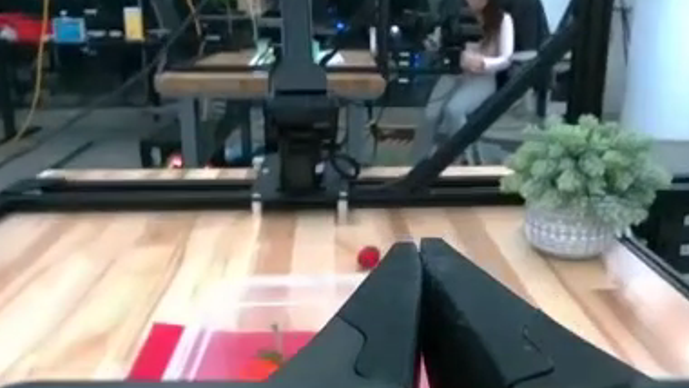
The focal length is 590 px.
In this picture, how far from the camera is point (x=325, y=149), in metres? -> 0.780
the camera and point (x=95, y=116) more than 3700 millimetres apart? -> Yes
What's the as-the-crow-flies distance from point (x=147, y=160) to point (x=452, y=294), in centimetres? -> 298.6
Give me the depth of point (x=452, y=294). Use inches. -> 3.3
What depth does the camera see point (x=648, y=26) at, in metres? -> 3.924
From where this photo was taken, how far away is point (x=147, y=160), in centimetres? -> 289.8
